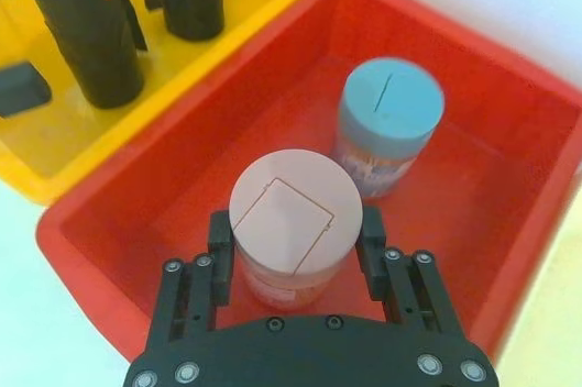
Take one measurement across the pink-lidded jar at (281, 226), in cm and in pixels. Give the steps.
Real span ≈ 4.9 cm
Edge pixels: (242, 254), (352, 179)
Apparent span = sqrt((352 - 242)^2 + (254 - 179)^2) = 133 px
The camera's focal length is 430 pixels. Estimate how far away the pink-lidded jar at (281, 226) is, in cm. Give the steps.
Depth = focal length * real span / apparent span = 430 * 4.9 / 133 = 15.8 cm
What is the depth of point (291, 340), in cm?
10.6
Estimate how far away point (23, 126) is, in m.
0.289
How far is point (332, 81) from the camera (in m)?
0.312
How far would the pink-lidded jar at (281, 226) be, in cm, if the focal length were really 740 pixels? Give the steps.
Depth = focal length * real span / apparent span = 740 * 4.9 / 133 = 27.3 cm
